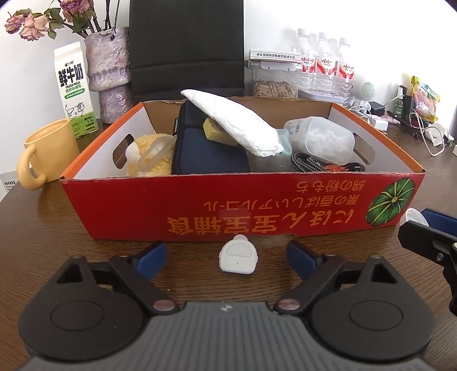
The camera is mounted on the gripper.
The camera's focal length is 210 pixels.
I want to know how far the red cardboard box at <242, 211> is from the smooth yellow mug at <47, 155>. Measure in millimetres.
306 millimetres

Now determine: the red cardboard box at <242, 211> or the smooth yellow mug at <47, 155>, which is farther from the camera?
the smooth yellow mug

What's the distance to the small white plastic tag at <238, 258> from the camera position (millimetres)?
152 millimetres

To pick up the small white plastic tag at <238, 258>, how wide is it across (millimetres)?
28 millimetres

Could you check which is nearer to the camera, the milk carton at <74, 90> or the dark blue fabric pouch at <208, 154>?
the dark blue fabric pouch

